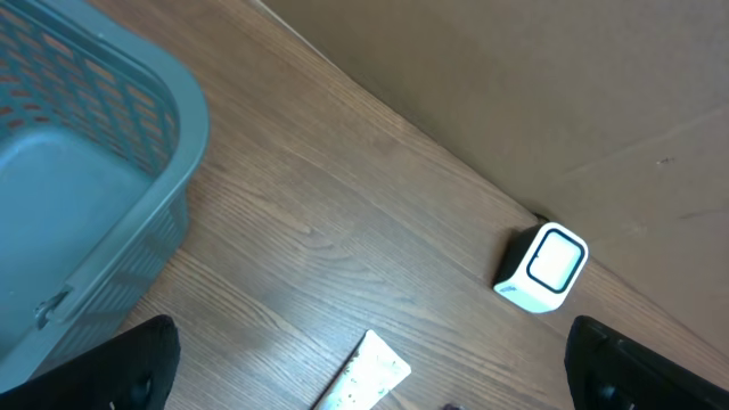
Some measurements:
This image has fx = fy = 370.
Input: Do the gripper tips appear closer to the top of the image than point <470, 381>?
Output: Yes.
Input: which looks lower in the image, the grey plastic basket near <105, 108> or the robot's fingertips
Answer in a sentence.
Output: In the image, the robot's fingertips appear lower than the grey plastic basket near <105, 108>.
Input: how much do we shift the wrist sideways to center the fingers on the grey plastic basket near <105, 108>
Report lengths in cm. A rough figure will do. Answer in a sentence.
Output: For the fingers to line up with the grey plastic basket near <105, 108>, the hand should shift 25 cm to the left.
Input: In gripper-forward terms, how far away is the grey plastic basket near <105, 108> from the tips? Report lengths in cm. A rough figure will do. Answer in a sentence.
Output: In the pointing direction, the distance still to close between the jaws and the grey plastic basket near <105, 108> is 28 cm.
